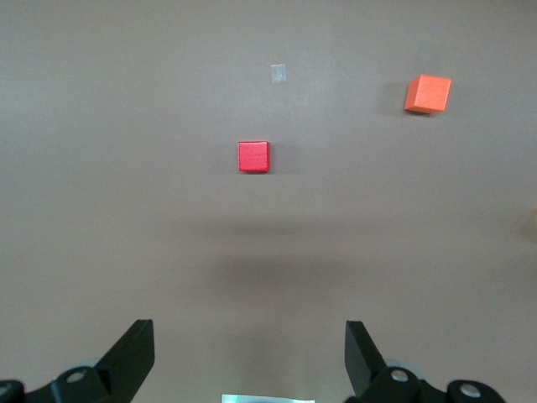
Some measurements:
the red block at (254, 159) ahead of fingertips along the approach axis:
0.39 meters
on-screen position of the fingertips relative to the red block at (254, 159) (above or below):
below
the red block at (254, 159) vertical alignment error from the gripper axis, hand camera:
up: 0.10 meters
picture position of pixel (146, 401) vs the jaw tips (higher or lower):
lower
